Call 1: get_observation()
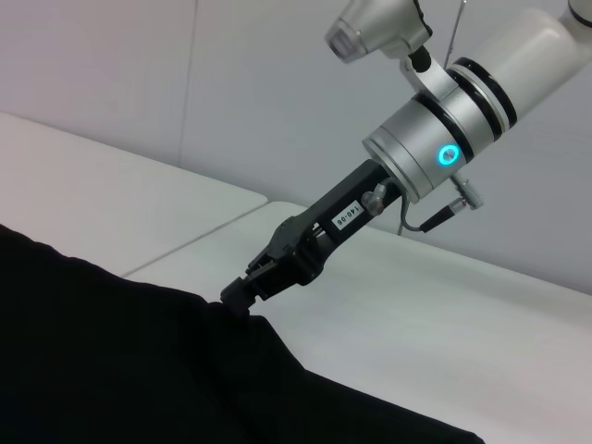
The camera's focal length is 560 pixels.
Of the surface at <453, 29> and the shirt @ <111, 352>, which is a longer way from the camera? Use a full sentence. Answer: Of the surface at <453, 29> and the shirt @ <111, 352>, the one sitting further away is the surface at <453, 29>.
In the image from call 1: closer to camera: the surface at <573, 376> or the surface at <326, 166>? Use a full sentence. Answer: From the camera's viewpoint, the closer of the surface at <573, 376> and the surface at <326, 166> is the surface at <573, 376>.
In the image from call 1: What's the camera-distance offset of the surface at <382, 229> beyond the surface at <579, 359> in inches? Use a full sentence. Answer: Depth-wise, the surface at <382, 229> exceeds the surface at <579, 359> by 11.1 in.
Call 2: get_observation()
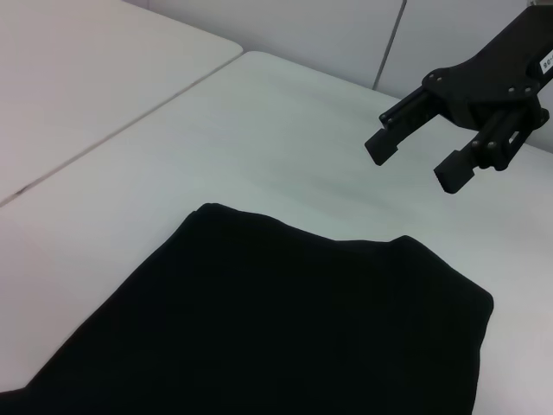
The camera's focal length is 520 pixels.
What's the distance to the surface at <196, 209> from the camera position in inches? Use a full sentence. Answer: The camera sees the surface at <196, 209> at a depth of 18.2 in.
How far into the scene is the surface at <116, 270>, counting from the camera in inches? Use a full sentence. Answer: From the viewpoint of this photo, the surface at <116, 270> is 15.2 in away.
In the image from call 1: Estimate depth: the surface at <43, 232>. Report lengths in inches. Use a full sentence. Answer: The camera sees the surface at <43, 232> at a depth of 23.9 in.
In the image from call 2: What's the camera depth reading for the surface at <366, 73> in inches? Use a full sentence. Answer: The distance from the camera to the surface at <366, 73> is 31.3 in.
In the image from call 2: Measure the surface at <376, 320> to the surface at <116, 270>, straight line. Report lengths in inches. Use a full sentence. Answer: The 3D distance between the surface at <376, 320> and the surface at <116, 270> comes to 7.6 in.
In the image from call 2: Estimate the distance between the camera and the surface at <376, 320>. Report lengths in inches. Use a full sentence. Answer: The distance between the lens and the surface at <376, 320> is 15.3 in.
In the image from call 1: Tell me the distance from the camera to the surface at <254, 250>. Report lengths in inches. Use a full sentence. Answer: Looking through the camera, the surface at <254, 250> is about 26.6 in away.
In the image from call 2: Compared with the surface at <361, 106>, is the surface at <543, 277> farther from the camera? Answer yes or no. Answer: No.
